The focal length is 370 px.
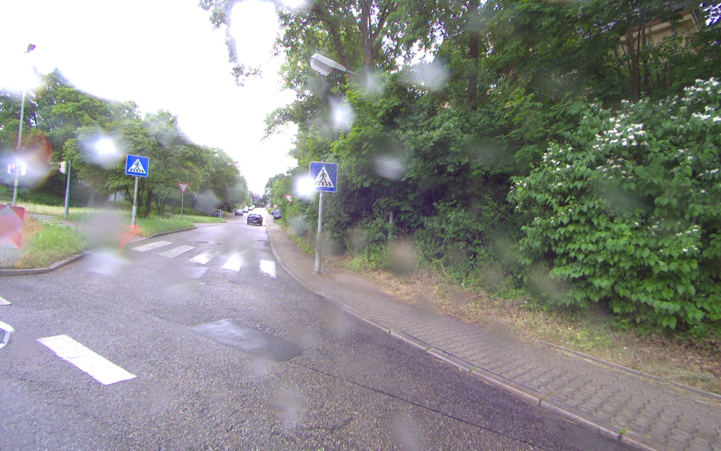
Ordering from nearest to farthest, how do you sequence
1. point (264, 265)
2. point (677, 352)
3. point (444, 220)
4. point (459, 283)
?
point (677, 352)
point (459, 283)
point (444, 220)
point (264, 265)

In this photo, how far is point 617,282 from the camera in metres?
5.59

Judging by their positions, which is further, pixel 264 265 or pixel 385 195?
pixel 264 265

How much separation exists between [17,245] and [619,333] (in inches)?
414

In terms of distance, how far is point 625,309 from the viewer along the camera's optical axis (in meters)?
5.73

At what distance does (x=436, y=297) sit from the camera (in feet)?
26.2

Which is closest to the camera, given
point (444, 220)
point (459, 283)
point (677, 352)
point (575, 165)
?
point (677, 352)

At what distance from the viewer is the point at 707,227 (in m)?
5.14

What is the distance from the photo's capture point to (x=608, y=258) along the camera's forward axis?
5.45 meters

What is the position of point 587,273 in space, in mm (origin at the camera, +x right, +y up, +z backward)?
(3492, -563, -5736)

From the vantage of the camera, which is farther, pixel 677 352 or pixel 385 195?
pixel 385 195

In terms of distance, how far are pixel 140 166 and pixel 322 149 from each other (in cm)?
857

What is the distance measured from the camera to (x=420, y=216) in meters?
10.9

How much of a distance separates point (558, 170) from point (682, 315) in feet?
8.50

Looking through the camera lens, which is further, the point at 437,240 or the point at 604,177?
the point at 437,240

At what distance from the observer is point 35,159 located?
37505 millimetres

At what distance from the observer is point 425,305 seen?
7.75m

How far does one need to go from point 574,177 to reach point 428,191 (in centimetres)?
539

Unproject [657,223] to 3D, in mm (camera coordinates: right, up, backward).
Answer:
(4191, 170, -5259)

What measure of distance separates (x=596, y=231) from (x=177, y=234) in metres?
19.3

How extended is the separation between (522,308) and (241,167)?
7265cm

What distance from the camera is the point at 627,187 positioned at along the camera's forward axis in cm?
515

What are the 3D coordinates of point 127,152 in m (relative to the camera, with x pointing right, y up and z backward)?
(-12.36, 4.22, -19.52)
